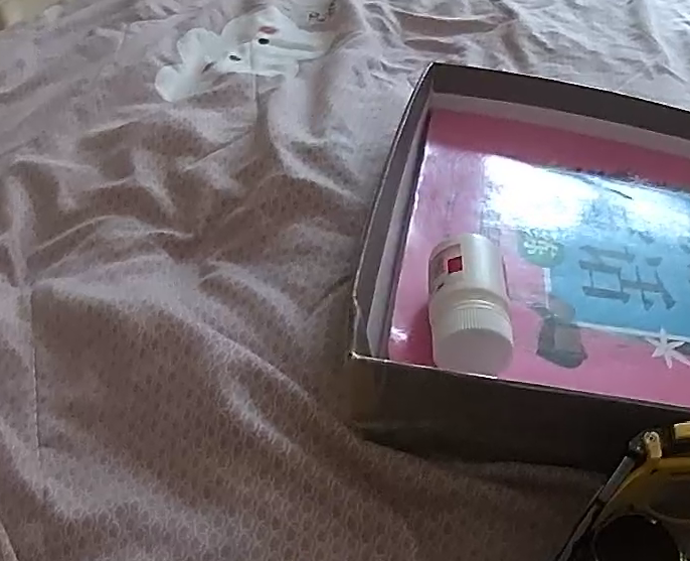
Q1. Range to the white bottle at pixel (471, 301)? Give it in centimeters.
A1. Around 19.0cm

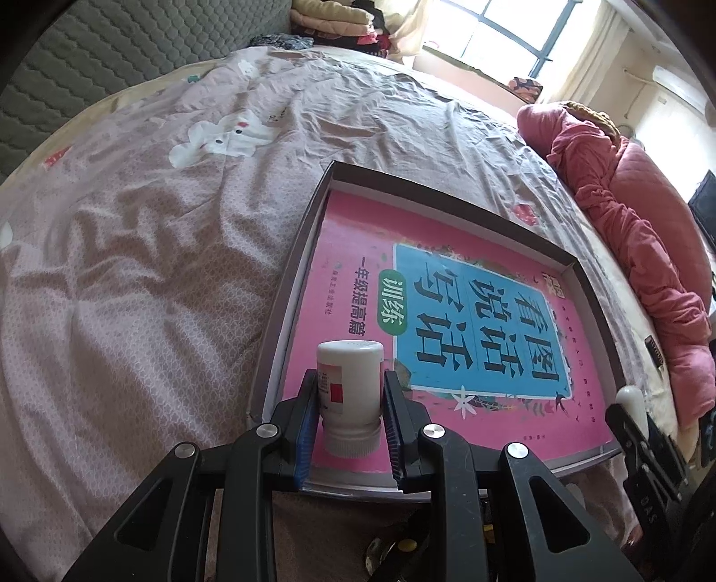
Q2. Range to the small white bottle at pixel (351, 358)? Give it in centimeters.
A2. Around 9.7cm

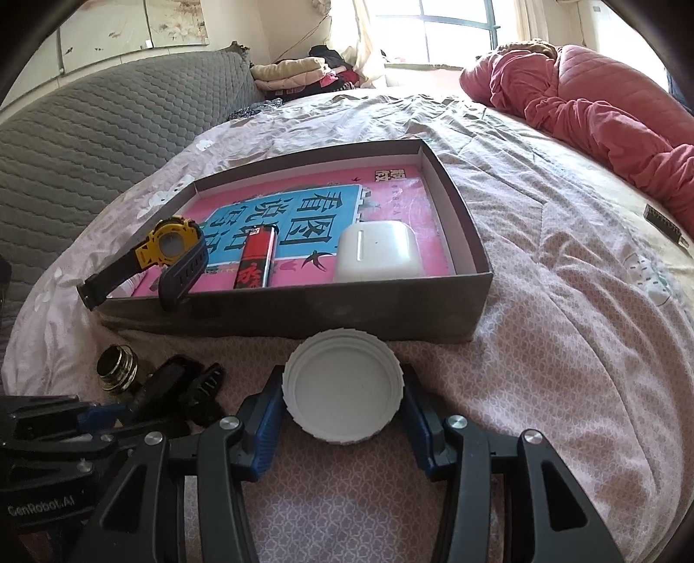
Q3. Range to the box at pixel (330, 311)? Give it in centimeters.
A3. Around 11.3cm

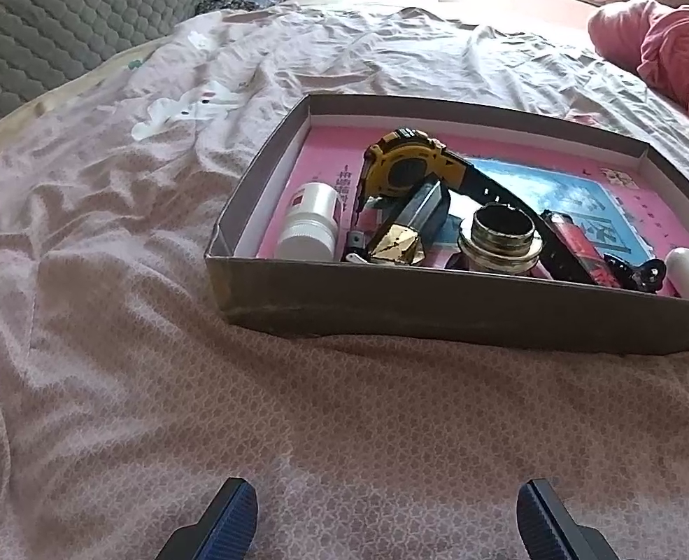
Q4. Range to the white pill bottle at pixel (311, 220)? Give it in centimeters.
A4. Around 18.8cm

